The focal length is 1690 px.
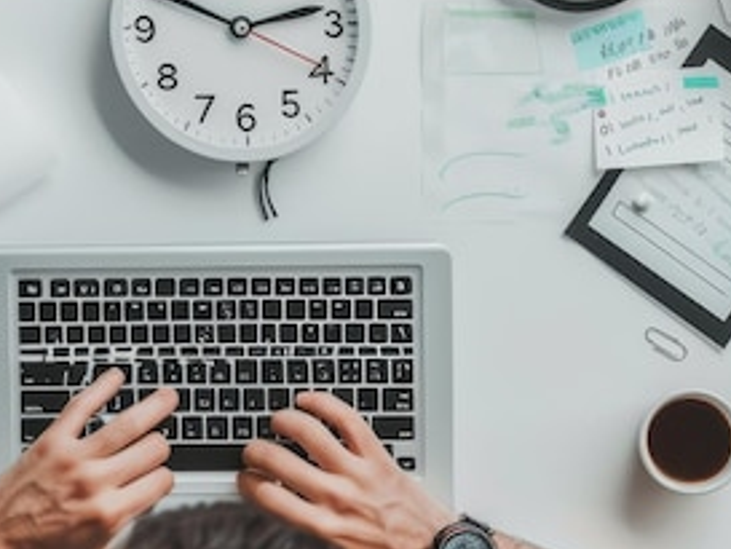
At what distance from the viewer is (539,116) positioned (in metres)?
1.48

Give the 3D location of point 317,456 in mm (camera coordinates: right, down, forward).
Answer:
(-40, 152, 1413)

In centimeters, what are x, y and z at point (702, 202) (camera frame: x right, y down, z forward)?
(29, -6, 149)

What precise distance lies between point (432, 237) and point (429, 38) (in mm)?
171

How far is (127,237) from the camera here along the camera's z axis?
146cm

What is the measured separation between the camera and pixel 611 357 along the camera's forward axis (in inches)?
58.5

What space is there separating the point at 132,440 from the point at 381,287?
0.25 meters

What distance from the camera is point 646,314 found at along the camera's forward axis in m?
1.49

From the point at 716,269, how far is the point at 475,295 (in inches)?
8.3

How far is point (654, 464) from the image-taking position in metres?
1.46

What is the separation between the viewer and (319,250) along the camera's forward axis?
4.64 feet

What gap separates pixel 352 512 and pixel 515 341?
21cm

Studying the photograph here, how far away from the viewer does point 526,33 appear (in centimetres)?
148

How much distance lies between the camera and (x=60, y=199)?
145 centimetres

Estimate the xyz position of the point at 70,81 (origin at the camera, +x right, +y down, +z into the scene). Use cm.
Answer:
(-26, -17, 145)

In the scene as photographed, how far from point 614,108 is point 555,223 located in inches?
4.4

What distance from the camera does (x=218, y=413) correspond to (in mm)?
1427

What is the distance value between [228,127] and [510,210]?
25cm
